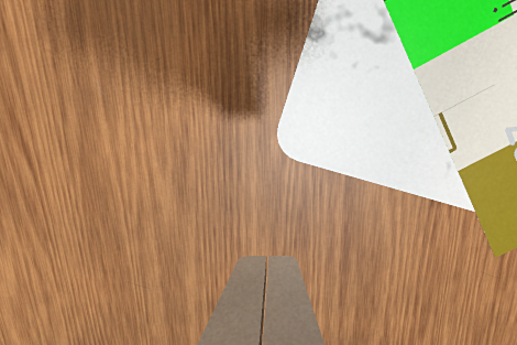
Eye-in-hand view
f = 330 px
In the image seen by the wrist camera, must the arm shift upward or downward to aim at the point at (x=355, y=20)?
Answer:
up
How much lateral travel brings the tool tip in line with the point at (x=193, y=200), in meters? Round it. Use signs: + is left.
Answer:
+0.04
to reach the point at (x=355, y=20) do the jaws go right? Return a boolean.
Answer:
true
